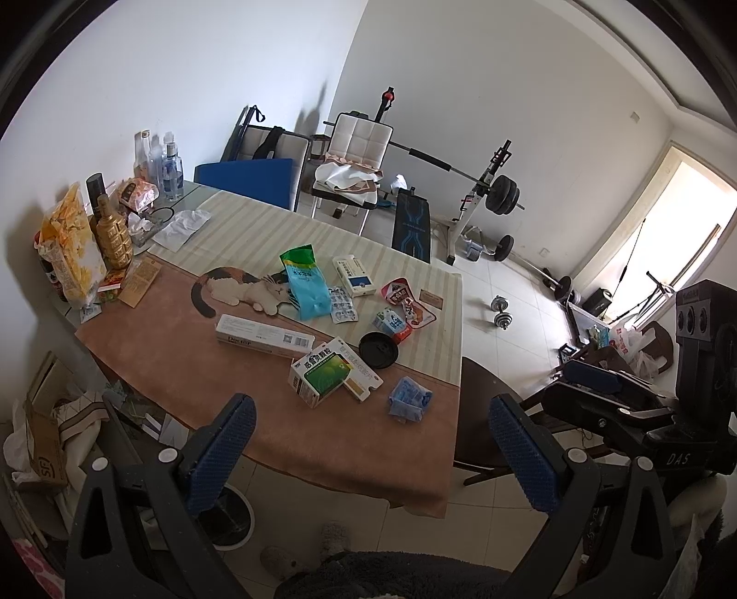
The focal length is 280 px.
Operator: Guess how far the black lid @ (378,350) is from the lens. Reply in plain English.
Robot: Its depth is about 63.6 cm.
Operator: Tell me the distance from the viewpoint to the red packet @ (405,299). Reply in plain English.
Robot: Somewhere near 74.0 cm.
Operator: depth from camera for the crumpled blue wrapper @ (407,399)
Reply in plain English.
Robot: Somewhere near 56.6 cm.
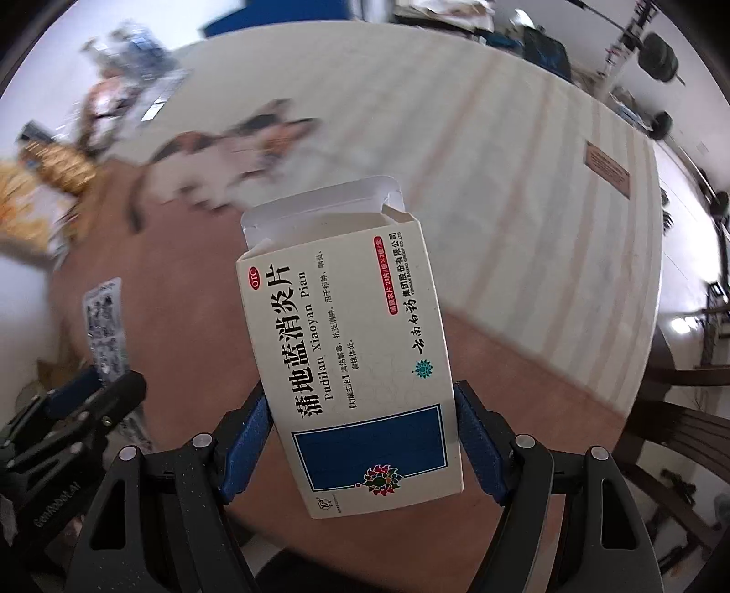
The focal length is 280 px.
Operator: Guess how far the opened medicine box @ (351,347) is from the lens. Reply in plain English.
Robot: Its depth is about 9.8 cm.
Operator: Tell me the distance from the viewpoint to the surface at (422,256). Reply in plain English.
Robot: Somewhere near 9.7 cm.
Operator: depth from camera for the surface at (307,483)
Reply in plain English.
Robot: Somewhere near 10.2 cm.
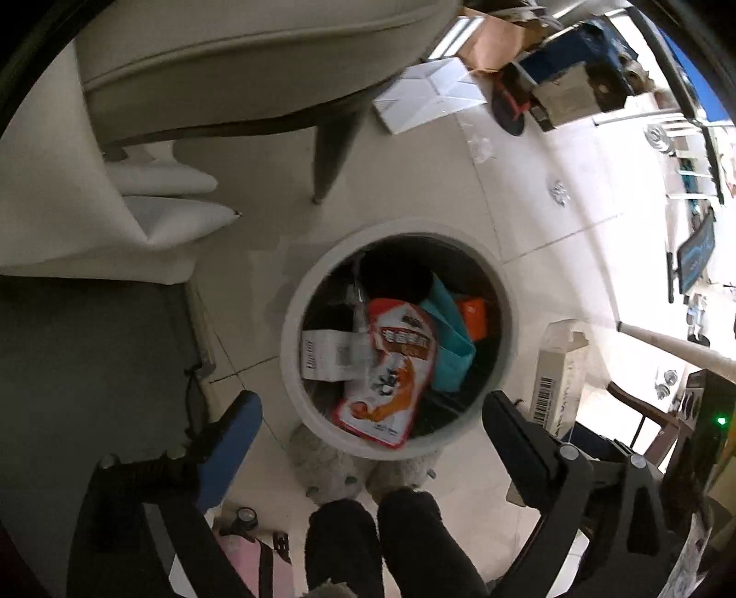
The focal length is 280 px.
Operator: Guess how far the orange packet @ (473,313) is from the lens. Reply in plain English.
Robot: Its depth is about 29.1 cm.
Operator: Tell me the distance from the viewpoint to the surface at (419,388). Reply in plain English.
Robot: Somewhere near 29.3 cm.
Operator: depth from camera for the round white trash bin @ (293,332)
Reply in plain English.
Robot: Somewhere near 22.5 cm.
